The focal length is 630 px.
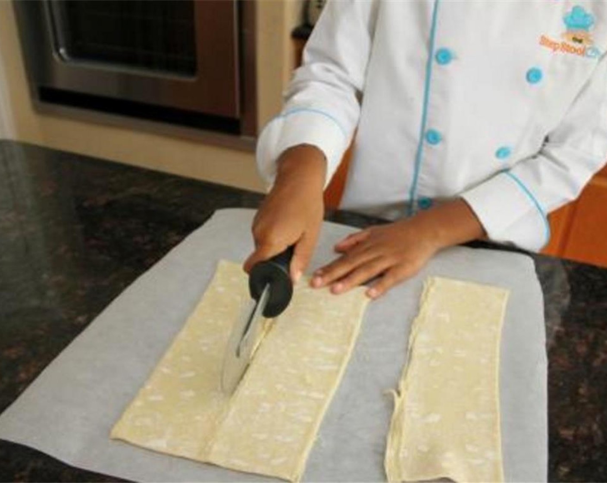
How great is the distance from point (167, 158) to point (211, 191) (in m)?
0.85

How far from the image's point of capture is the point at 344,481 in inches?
16.5

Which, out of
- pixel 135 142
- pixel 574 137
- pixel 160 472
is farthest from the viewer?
pixel 135 142

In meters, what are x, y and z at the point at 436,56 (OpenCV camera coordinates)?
(0.14, -0.20, 0.67)

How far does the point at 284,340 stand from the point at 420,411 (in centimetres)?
13

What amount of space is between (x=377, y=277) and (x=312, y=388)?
0.16 meters

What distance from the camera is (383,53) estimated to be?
691 mm

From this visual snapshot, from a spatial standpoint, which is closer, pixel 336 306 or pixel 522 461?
pixel 522 461

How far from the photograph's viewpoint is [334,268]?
1.98 feet

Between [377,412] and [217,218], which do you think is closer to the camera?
[377,412]

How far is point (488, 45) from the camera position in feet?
2.14

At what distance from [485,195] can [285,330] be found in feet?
0.88

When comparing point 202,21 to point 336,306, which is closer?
point 336,306

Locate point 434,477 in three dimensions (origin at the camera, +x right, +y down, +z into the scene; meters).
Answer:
(0.09, 0.15, 0.41)

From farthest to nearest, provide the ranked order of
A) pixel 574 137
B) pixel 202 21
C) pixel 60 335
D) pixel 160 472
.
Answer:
pixel 202 21 > pixel 574 137 > pixel 60 335 > pixel 160 472

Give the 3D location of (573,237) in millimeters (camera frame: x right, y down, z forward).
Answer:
(512, -7, 1200)

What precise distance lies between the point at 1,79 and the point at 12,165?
0.93 meters

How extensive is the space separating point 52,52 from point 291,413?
1296mm

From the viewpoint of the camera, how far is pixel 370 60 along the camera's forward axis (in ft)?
2.31

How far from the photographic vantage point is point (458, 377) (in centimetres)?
50

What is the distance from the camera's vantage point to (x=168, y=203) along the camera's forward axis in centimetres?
71

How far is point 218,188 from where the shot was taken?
29.5 inches

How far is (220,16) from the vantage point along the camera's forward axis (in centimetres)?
127
